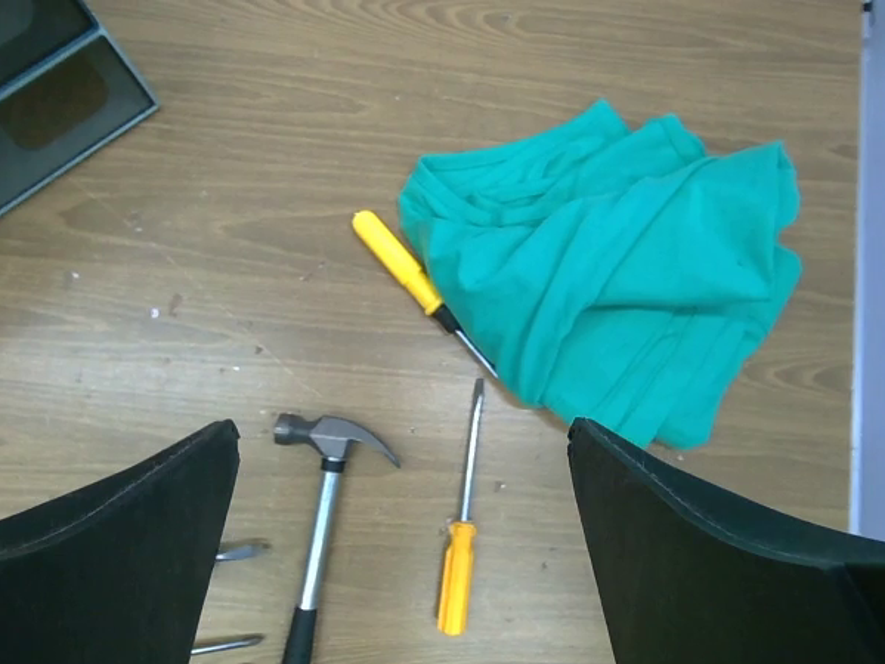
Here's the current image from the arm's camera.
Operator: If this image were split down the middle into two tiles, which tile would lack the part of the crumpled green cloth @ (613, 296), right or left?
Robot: Left.
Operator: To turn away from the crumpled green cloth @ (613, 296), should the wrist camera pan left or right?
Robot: Left.
